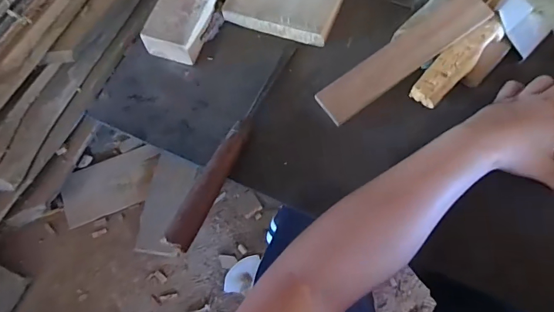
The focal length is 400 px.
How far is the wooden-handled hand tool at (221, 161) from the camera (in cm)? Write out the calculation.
Edges: (287, 47), (173, 246)
True size parallel to the image plane: about 27.0 cm
Size in pixels = sqrt((287 - 173)^2 + (246 - 47)^2) = 229 px
Depth = focal length * true size / size in pixels = 400 * 27.0 / 229 = 47.2 cm
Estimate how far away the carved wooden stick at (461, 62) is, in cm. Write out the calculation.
Edges: (498, 18), (416, 102)
True size parallel to the image plane: about 14.2 cm
Size in pixels = sqrt((498 - 416)^2 + (102 - 18)^2) = 117 px
Depth = focal length * true size / size in pixels = 400 * 14.2 / 117 = 48.5 cm
